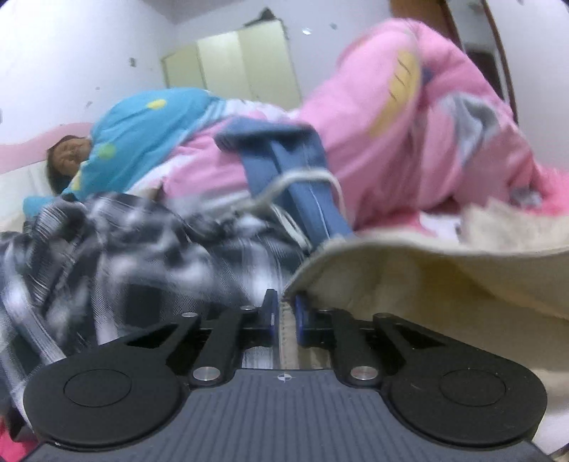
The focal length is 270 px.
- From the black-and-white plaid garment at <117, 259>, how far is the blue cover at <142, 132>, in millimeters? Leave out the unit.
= 585
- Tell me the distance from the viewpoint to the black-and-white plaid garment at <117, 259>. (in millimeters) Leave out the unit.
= 160
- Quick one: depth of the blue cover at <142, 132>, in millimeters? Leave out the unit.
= 595
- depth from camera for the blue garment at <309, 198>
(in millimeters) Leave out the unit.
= 322
